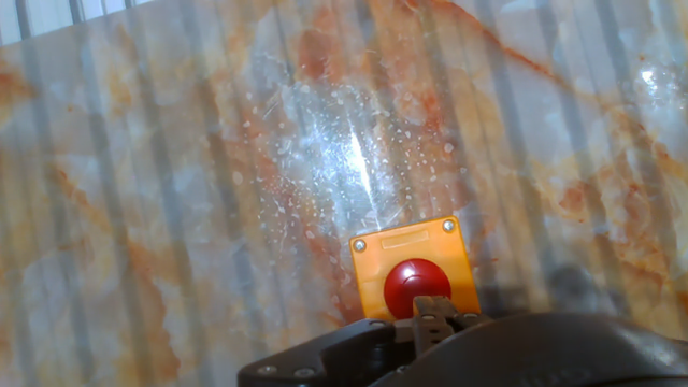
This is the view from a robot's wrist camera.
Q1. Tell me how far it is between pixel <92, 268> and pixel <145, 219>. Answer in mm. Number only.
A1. 56

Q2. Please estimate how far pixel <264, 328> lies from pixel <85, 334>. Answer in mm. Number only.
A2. 140

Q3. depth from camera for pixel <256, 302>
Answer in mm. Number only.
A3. 376

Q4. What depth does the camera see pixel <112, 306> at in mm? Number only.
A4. 380

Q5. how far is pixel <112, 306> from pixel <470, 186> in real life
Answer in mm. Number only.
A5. 293

